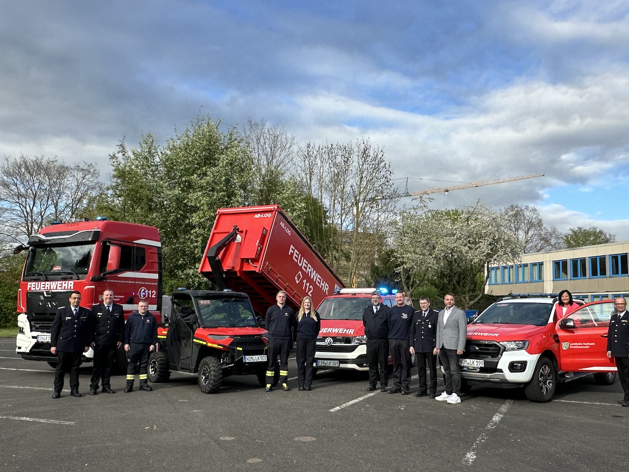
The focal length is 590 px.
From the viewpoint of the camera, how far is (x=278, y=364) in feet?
35.2

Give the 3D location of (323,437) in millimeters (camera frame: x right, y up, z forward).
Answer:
(100, -2282, 6731)

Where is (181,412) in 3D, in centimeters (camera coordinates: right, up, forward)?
(-185, -245, 831)

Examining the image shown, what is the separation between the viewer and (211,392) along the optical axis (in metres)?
10.0

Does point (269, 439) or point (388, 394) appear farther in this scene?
point (388, 394)

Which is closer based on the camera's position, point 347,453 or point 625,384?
point 347,453

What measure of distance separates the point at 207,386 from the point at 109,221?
5.25 metres

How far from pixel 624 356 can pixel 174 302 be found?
7.98 meters

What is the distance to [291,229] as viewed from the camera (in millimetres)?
16248

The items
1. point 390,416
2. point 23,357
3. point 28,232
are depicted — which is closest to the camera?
point 390,416

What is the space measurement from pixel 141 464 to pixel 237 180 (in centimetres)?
2137

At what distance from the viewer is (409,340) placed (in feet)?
33.9

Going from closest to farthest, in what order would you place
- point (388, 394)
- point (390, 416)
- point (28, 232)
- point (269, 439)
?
point (269, 439), point (390, 416), point (388, 394), point (28, 232)

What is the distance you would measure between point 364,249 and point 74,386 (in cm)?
2181

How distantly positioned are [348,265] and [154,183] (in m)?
10.8

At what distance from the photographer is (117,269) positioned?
13031 mm

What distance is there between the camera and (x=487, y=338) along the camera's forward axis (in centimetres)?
937

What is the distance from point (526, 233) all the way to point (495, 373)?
2375 inches

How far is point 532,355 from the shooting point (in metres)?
9.06

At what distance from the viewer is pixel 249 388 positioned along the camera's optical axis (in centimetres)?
1081

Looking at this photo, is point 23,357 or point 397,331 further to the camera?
point 23,357

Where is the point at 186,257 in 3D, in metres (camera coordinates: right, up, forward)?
(-5.64, -0.94, 26.45)

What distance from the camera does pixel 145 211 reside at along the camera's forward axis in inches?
1092
